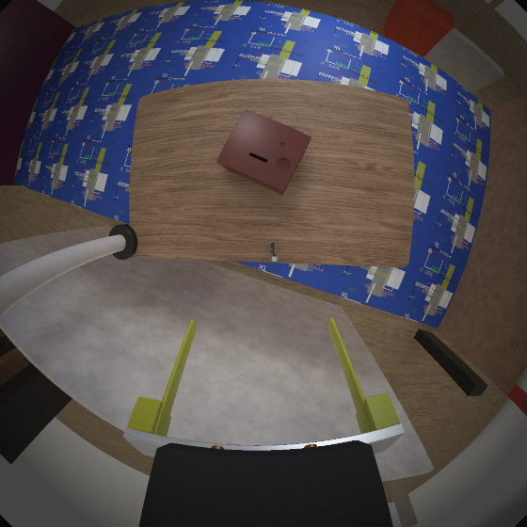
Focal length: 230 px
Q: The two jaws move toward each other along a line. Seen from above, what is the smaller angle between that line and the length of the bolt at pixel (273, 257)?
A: 80°
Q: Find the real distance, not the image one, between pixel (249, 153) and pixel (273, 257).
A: 0.22 m
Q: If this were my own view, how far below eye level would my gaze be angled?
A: 77°
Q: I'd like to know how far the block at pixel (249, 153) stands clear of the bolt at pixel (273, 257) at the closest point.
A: 0.10 m
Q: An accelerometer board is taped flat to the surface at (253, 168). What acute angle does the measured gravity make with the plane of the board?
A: 90°
